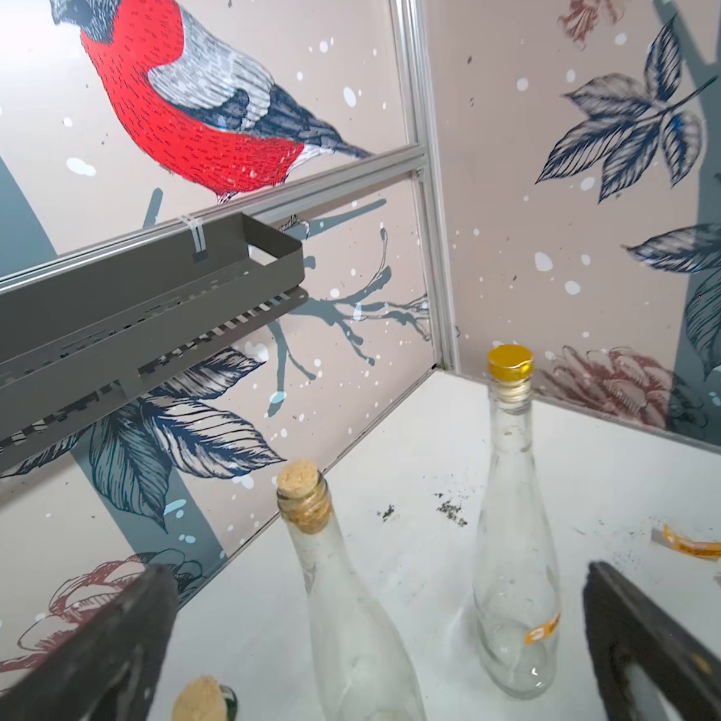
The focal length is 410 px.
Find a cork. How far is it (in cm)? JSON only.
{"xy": [299, 475], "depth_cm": 22.4}
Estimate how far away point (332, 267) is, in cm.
68.3
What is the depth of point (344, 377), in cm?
74.8
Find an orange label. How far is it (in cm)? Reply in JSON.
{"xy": [710, 551], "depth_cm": 47.3}
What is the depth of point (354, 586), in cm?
25.6
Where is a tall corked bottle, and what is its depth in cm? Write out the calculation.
Location: (514, 587)
Edge pixels: (478, 525), (547, 519)
Span in the image = √((547 - 478)² + (525 - 519)²) = 69 px
Physical span ≈ 5.2 cm
Distance from the camera = focal length × physical span / span in the image = 410 × 5.2 / 69 = 30.9 cm
